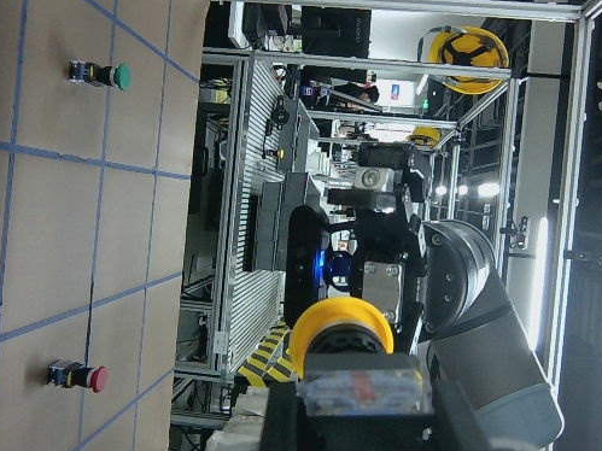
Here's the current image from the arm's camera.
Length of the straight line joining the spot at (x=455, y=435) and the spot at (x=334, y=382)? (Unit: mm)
33
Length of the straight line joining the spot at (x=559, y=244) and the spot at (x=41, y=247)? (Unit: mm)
1069
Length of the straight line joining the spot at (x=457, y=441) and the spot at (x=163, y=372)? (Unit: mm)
1316
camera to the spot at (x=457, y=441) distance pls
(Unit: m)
0.124
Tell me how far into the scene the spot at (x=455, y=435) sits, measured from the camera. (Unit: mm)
127
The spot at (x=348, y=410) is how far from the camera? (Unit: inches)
5.3
